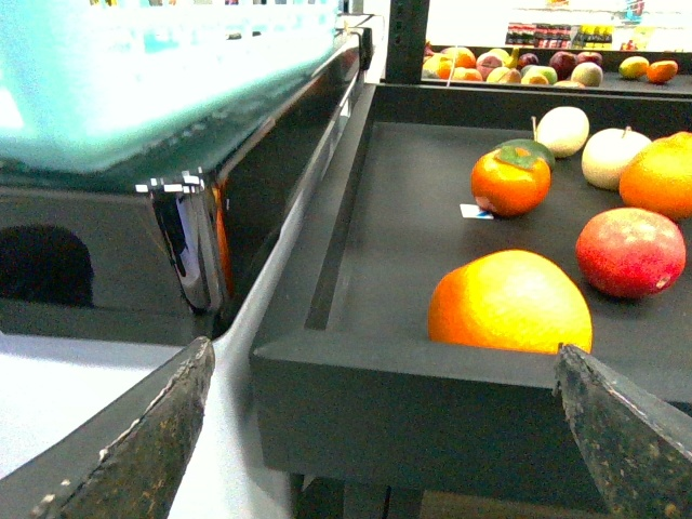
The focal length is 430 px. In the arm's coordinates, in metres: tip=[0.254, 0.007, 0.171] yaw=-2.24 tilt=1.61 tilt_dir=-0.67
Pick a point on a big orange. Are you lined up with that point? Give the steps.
Big orange: pixel (511, 304)
Spot straight below the gripper: below the image
Gap right in the image ≈ 0.077 m
Gap up in the image ≈ 0.102 m
Image right, in the arm's axes = (cos(yaw), sin(yaw)) = (cos(-2.24), sin(-2.24)) = (-0.620, -0.784)
Image up, in the arm's axes = (-sin(yaw), cos(yaw)) = (0.784, -0.620)
Move = gap right × image right + gap up × image up = 0.077 × (-0.620, -0.784) + 0.102 × (0.784, -0.620) = (0.032, -0.124) m
Goal = tip + move = (0.254, 0.007) + (0.032, -0.124) = (0.286, -0.117) m
Length of the move = √(0.032² + (-0.124)²) = 0.128 m
Lined up (within 0.02 m)? 0.128 ≥ 0.02, so no
